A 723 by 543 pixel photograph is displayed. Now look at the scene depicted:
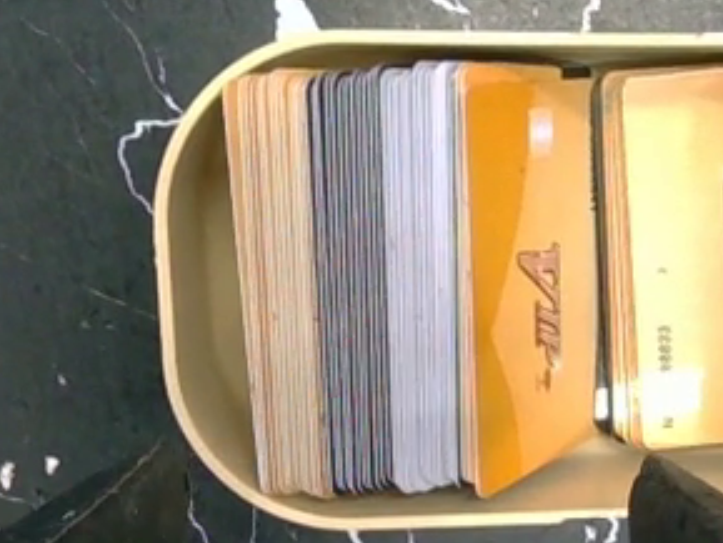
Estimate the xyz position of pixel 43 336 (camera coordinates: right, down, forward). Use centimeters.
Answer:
(-7.8, 1.6, 24.4)

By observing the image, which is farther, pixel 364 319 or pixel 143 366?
pixel 143 366

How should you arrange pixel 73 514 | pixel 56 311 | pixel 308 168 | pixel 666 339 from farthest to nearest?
1. pixel 56 311
2. pixel 666 339
3. pixel 308 168
4. pixel 73 514

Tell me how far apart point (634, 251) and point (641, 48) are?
0.047 metres

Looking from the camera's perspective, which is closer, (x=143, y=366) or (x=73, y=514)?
(x=73, y=514)

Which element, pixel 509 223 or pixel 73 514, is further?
pixel 509 223

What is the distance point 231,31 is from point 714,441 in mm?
147

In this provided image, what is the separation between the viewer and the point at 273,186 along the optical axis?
0.633ft

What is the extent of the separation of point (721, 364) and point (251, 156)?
11.6cm

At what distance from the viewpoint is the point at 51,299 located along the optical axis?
0.797 ft

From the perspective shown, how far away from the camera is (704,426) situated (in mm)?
224

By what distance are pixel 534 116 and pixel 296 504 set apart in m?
0.095

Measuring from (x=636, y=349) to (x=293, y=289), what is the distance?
0.082 m

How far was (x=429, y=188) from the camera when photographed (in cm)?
19.2

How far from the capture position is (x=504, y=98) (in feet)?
0.646

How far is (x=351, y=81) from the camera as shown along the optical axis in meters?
0.190

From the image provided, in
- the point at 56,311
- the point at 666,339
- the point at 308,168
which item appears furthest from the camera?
the point at 56,311

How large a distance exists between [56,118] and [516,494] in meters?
0.137

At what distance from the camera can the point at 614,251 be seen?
0.716 ft

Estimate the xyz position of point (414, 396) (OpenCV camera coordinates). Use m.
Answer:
(0.011, 0.026, 0.199)

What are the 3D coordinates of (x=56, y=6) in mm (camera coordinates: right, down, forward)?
(-69, -60, 233)

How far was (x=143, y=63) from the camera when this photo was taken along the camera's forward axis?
23.4 centimetres

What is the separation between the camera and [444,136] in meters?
0.191
